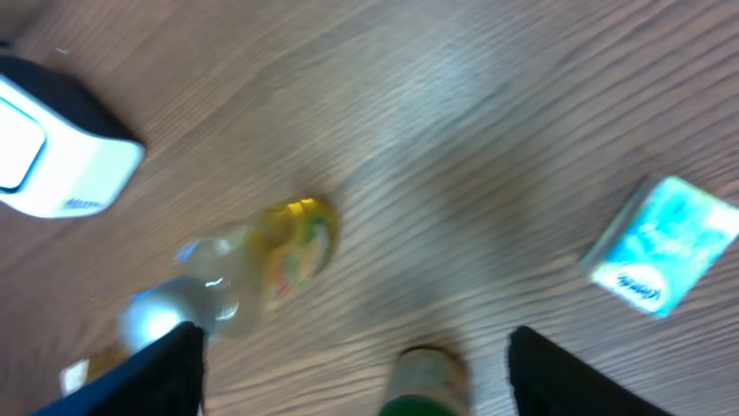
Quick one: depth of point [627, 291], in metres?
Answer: 0.225 metres
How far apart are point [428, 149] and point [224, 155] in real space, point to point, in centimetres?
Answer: 16.5 centimetres
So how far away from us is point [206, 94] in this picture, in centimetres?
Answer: 29.9 centimetres
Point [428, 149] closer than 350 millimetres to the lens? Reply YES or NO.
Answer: YES
